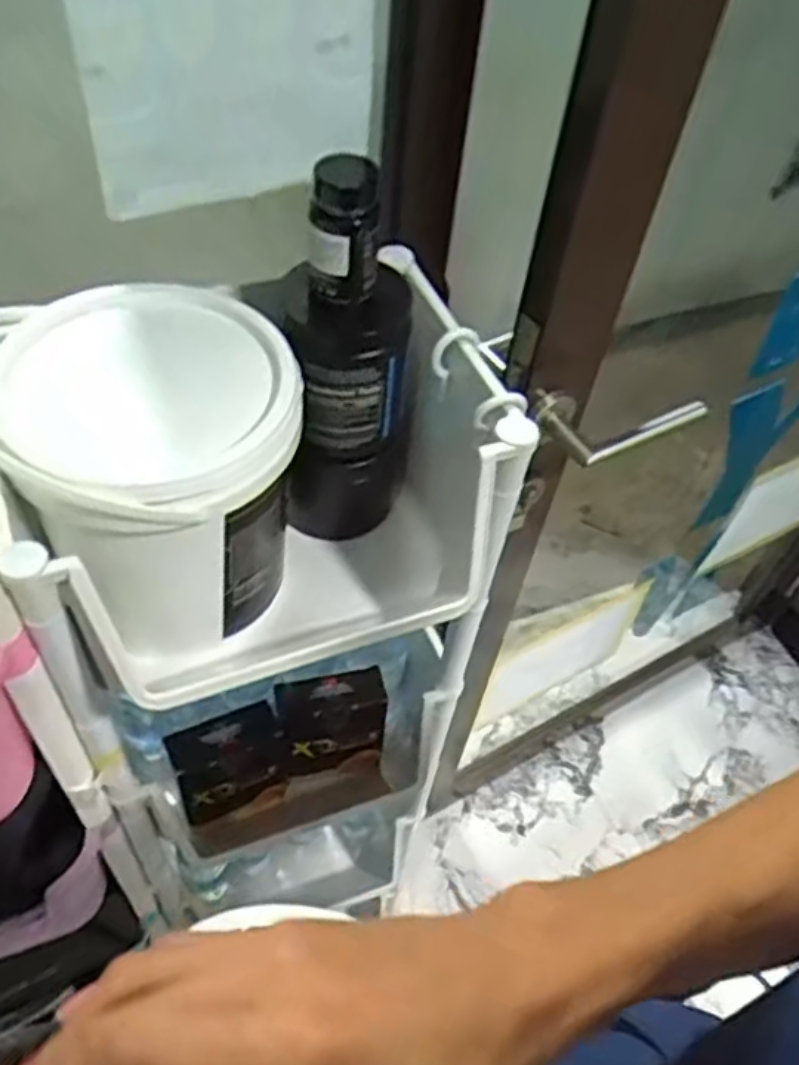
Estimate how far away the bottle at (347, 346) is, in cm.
63.1
